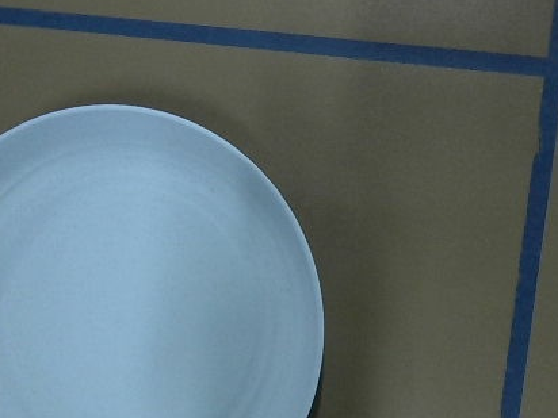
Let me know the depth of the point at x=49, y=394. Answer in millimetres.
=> 344 millimetres
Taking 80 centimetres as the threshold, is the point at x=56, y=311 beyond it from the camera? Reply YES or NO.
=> NO
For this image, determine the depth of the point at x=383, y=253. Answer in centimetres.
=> 32.9 centimetres
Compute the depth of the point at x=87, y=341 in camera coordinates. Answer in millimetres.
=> 345 millimetres
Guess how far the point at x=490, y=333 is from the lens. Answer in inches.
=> 12.5 inches
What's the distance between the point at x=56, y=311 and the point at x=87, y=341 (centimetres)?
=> 2.4 centimetres
